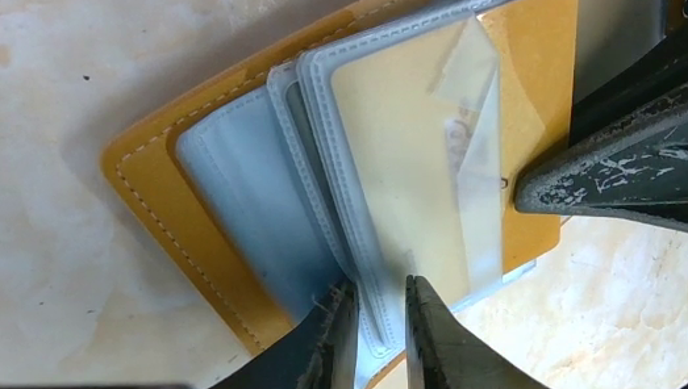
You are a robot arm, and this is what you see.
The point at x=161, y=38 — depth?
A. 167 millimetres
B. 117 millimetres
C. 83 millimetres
B. 117 millimetres
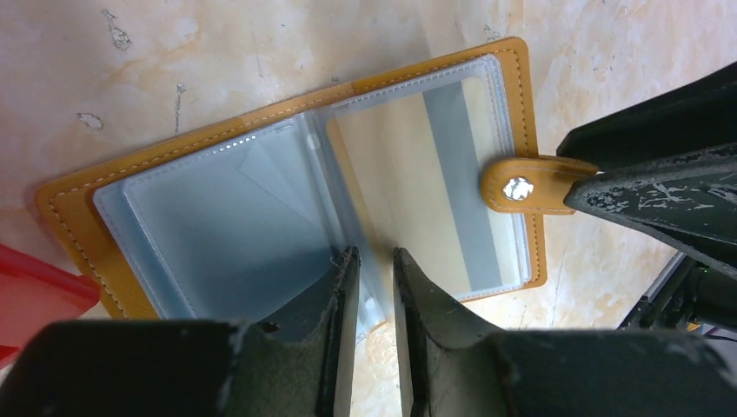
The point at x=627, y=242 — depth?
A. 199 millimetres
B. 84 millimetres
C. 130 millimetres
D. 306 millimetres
D. 306 millimetres
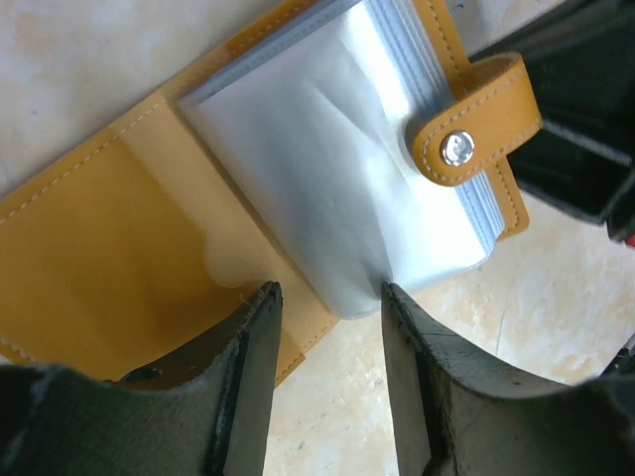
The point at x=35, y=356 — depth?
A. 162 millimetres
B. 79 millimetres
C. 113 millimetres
C. 113 millimetres
